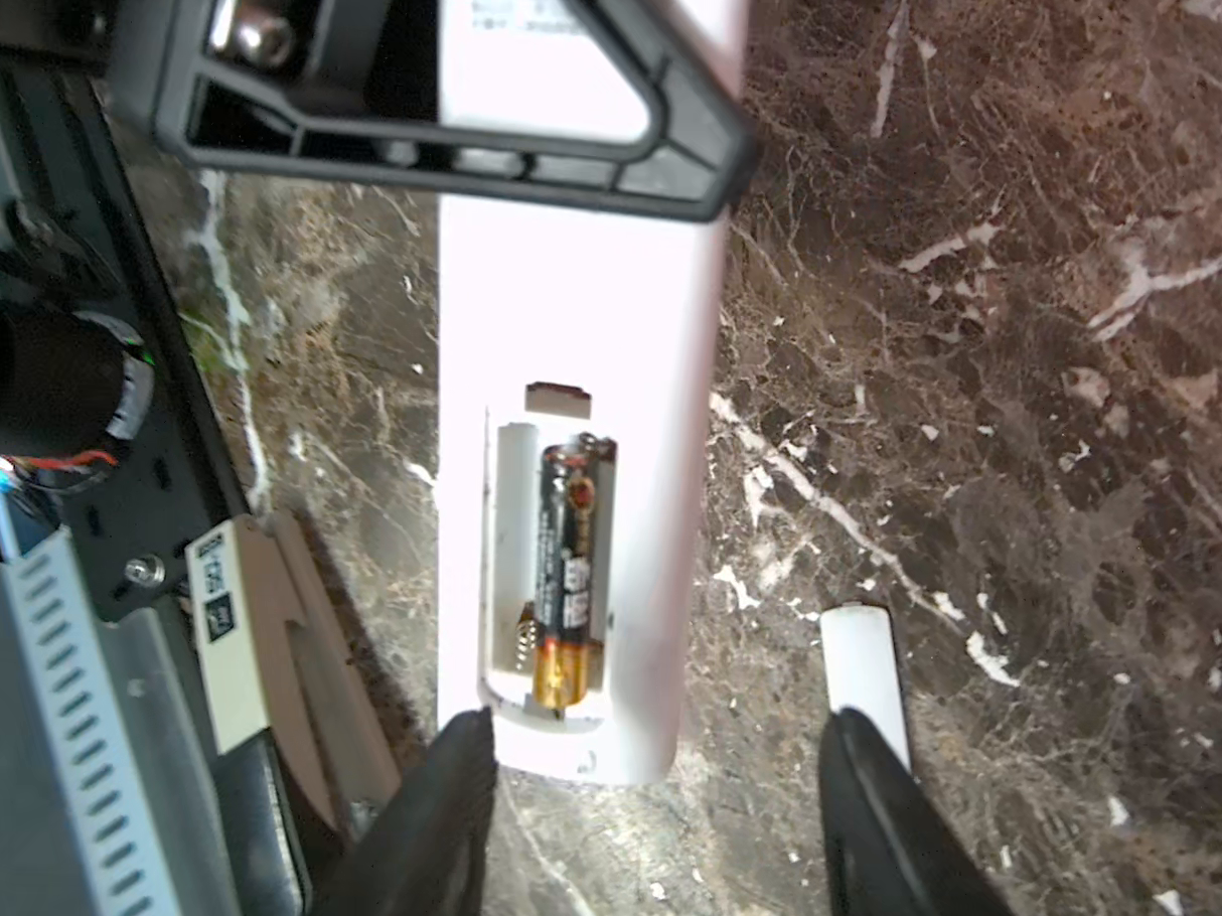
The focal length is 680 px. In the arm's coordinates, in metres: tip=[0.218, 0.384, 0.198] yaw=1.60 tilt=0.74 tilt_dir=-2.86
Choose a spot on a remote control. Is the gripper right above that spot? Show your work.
Remote control: at (585, 324)
Going straight down, the gripper lands at: (684, 700)
Gap right in the picture ~ -0.009 m
Gap up in the picture ~ 0.058 m
Picture right, in the arm's axes = (cos(yaw), sin(yaw)) = (cos(1.60), sin(1.60)) = (-0.029, 1.000)
Picture up, in the arm's axes = (-sin(yaw), cos(yaw)) = (-1.000, -0.029)
Move = gap right * picture right + gap up * picture up = -0.009 * (-0.029, 1.000) + 0.058 * (-1.000, -0.029) = (-0.058, -0.011) m
New position = tip + move = (0.218, 0.384) + (-0.058, -0.011) = (0.160, 0.373) m
Distance to move = sqrt((-0.058)**2 + (-0.011)**2) = 0.059 m
Lined up (within 0.02 m)? 0.059 >= 0.02, so no
